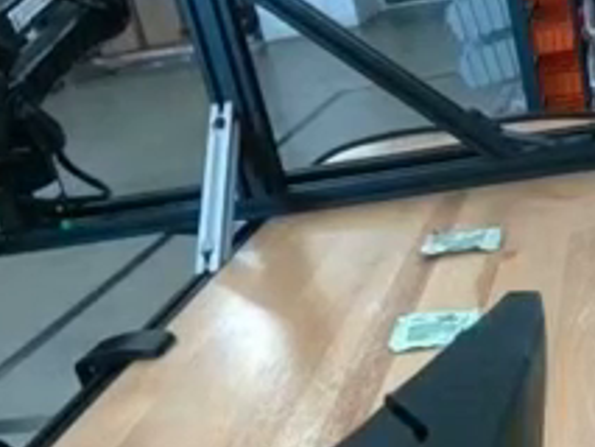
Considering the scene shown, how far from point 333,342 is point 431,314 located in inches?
2.37

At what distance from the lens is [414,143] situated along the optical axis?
842 mm

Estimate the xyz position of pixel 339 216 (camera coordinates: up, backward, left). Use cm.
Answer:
(0.6, -77.2, -3.8)

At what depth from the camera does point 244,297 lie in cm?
66.5

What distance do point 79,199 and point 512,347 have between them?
2.822ft

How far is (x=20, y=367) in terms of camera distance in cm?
285.2

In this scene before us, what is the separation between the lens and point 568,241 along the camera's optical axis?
1.944 feet

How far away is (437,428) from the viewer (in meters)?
0.071

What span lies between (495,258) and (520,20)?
2.008 metres

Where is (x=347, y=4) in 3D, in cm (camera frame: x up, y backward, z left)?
(126.2, -526.4, -29.8)

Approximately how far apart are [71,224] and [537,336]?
2.756 feet

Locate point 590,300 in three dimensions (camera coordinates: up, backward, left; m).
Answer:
(-0.046, -0.509, -0.169)

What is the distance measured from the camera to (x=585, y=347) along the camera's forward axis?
0.462m

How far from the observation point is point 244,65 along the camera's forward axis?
2.574ft

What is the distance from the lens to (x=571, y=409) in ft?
1.367

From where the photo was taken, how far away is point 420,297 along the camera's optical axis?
580 mm
